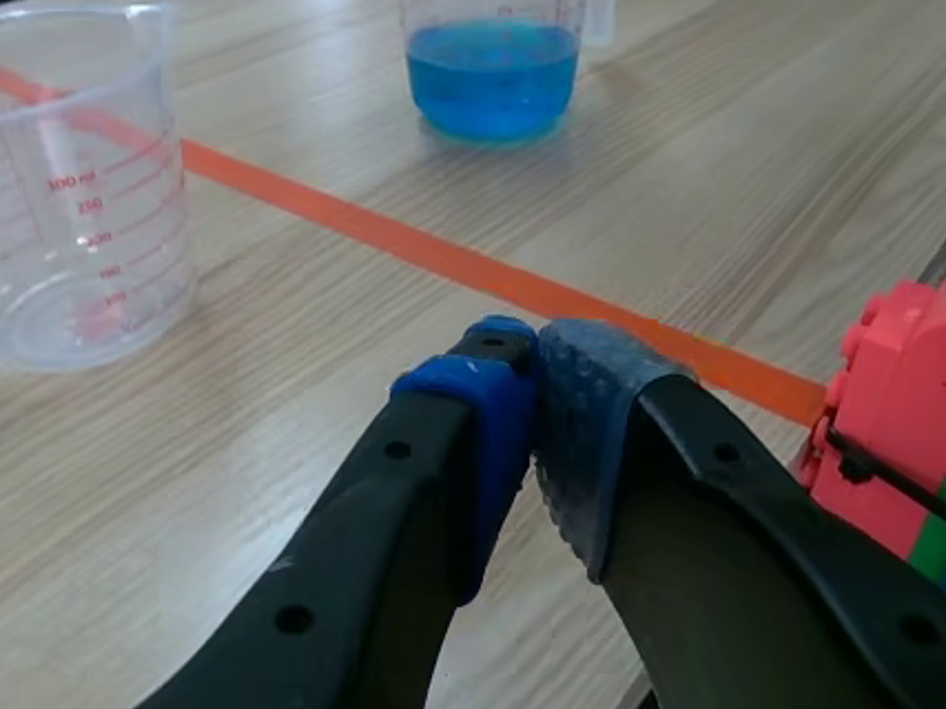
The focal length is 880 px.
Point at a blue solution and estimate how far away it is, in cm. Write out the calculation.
Location: (492, 78)
Opposite edges: (410, 80), (572, 80)
Size in pixels = 572 − 410 = 162 px
Actual size ≈ 7.2 cm
Depth = focal length × actual size ÷ size in pixels = 880 × 7.2 ÷ 162 = 39.1 cm
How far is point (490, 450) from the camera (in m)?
0.105
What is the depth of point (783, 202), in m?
0.345
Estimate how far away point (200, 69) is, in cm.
47.8
